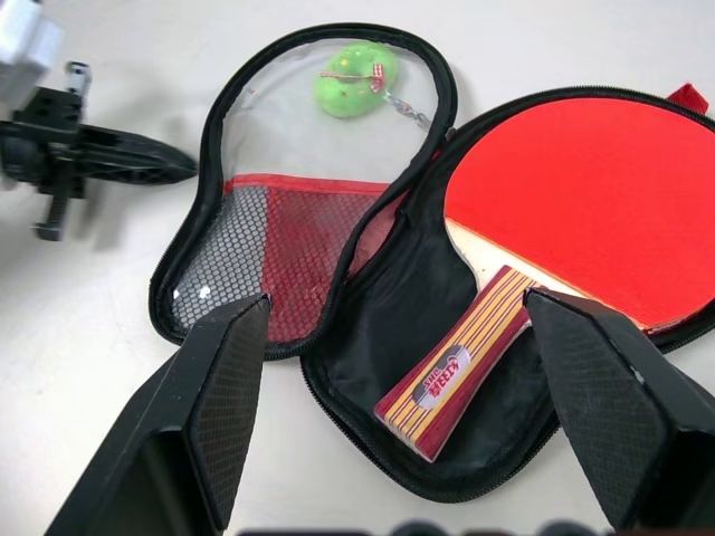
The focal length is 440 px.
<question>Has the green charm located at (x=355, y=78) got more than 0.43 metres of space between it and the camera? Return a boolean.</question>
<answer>false</answer>
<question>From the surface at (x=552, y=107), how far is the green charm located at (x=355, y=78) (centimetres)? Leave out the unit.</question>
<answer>13.9</answer>
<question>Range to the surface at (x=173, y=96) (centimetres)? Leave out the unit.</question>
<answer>35.4</answer>
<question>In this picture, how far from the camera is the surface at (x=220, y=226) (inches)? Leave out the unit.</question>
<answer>11.0</answer>
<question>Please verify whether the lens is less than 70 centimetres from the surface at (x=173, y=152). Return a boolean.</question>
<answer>true</answer>
